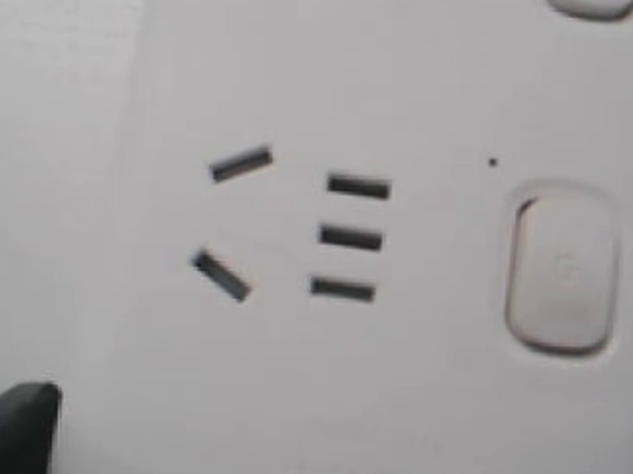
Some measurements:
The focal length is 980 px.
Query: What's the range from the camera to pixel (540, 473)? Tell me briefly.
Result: From the lens, pixel (540, 473) is about 9.9 centimetres away.
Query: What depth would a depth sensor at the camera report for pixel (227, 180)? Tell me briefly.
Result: Pixel (227, 180) sits 10.6 centimetres from the camera.
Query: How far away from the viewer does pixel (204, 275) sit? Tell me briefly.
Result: From the viewpoint of this photo, pixel (204, 275) is 10.3 centimetres away.
